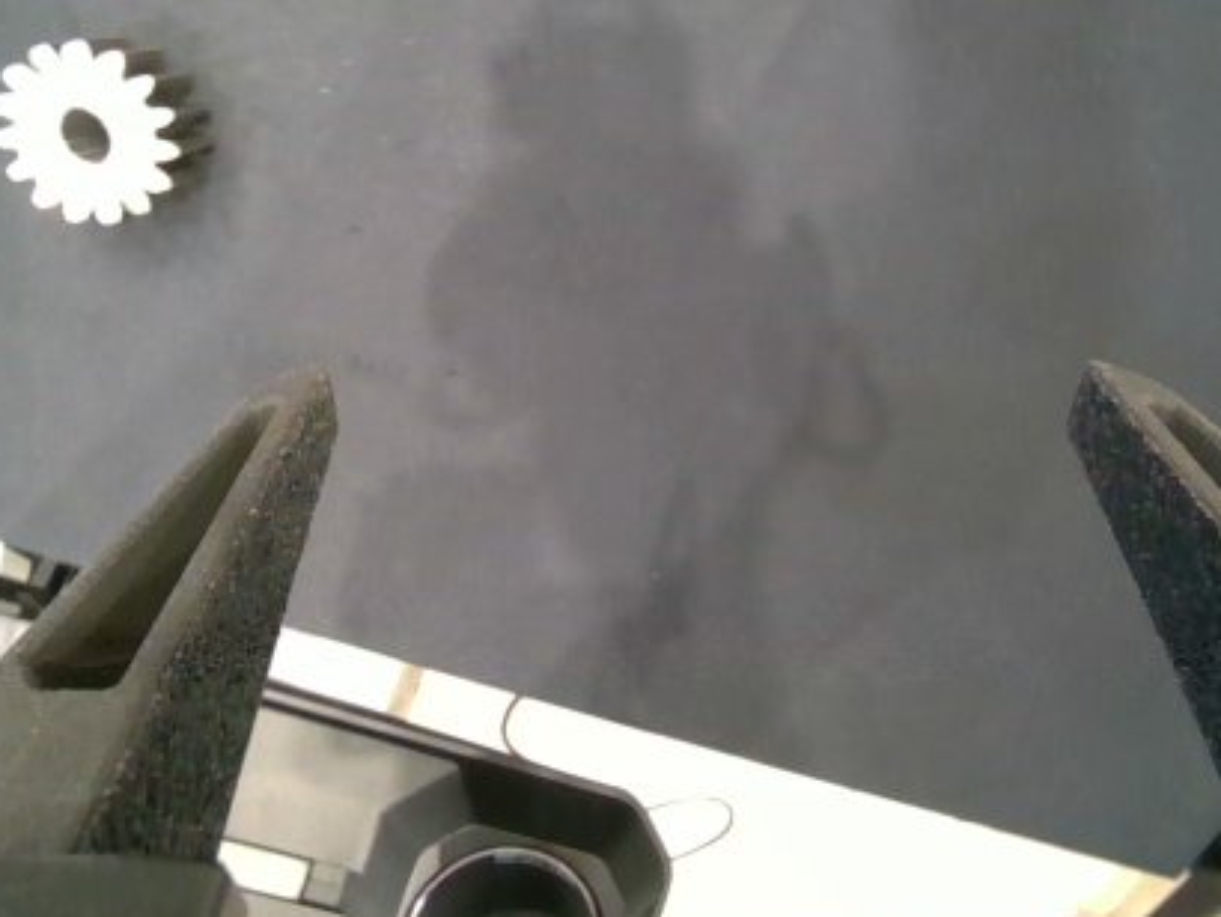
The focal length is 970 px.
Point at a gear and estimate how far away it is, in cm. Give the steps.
Location: (102, 138)
Edge pixels: (26, 179), (163, 74)
Span in the image = √((163 - 26)² + (179 - 74)²) = 173 px
Actual span ≈ 5.0 cm
Distance = focal length × actual span / span in the image = 970 × 5.0 / 173 = 28.0 cm
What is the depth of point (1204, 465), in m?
0.105
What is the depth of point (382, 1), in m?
0.285
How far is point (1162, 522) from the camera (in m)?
0.104
